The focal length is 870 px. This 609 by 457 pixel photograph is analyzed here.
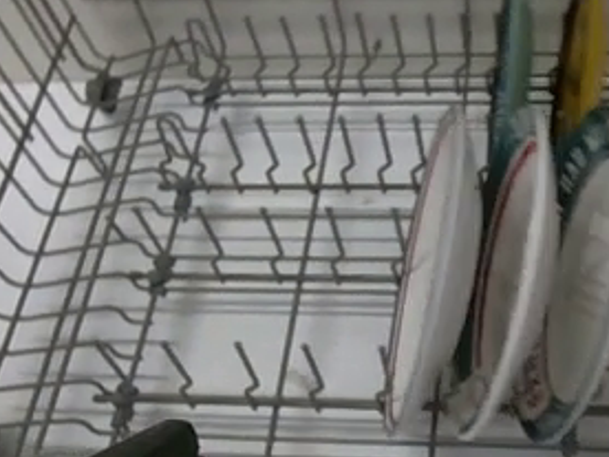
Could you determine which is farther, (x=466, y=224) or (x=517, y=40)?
(x=517, y=40)

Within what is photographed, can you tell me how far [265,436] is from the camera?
1.985 ft

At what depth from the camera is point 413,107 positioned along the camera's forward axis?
0.751 meters

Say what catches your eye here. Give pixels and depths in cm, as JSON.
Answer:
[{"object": "teal plate", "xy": [510, 56], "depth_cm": 56.9}]

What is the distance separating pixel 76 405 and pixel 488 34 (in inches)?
17.29

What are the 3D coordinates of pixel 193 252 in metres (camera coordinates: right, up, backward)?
(-0.085, -0.021, -0.713)

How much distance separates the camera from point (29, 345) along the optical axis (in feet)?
2.336

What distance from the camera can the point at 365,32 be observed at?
0.761m

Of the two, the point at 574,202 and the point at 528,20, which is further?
the point at 528,20

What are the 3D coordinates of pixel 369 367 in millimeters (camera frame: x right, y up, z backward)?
(46, -99, -619)

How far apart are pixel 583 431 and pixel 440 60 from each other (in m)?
0.360

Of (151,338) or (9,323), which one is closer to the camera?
(151,338)

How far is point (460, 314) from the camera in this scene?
1.484 feet

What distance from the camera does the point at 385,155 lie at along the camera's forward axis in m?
0.726

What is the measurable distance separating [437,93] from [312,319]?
23.3cm

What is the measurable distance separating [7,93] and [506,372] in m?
0.639

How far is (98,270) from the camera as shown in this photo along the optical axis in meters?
0.732

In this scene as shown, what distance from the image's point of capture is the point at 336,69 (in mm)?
794
